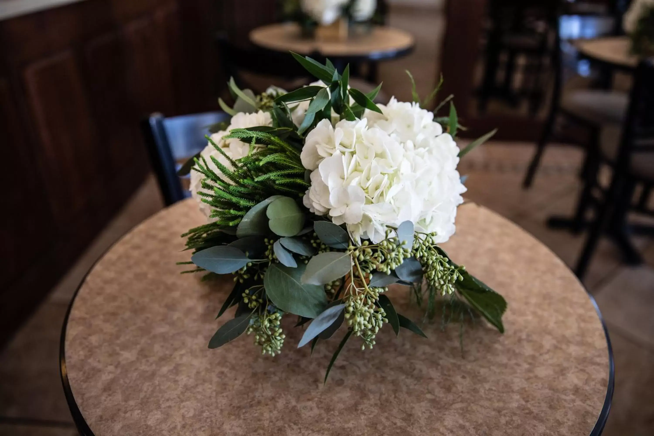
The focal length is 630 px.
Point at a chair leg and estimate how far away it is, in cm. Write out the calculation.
Position in the image: (600, 223)
Edge pixels: (577, 276), (620, 175)
Span in pixels = √((620 − 577)² + (276 − 175)²) = 110 px
Real span ≈ 31.6 cm
Depth = focal length × real span / span in pixels = 630 × 31.6 / 110 = 181.0 cm
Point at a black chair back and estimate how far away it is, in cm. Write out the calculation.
Position in the image: (176, 146)
Edge pixels: (163, 200), (191, 114)
Span in pixels = √((191 − 163)² + (200 − 114)²) = 90 px
Real span ≈ 18.7 cm
Depth = focal length × real span / span in pixels = 630 × 18.7 / 90 = 130.9 cm
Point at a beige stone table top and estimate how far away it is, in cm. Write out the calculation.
Position in the image: (333, 49)
Edge pixels: (250, 38), (412, 45)
Span in pixels = √((412 − 250)² + (45 − 38)²) = 162 px
Real span ≈ 58.9 cm
Depth = focal length × real span / span in pixels = 630 × 58.9 / 162 = 229.1 cm
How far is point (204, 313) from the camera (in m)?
1.006
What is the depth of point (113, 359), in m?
0.941
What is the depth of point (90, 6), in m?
1.926
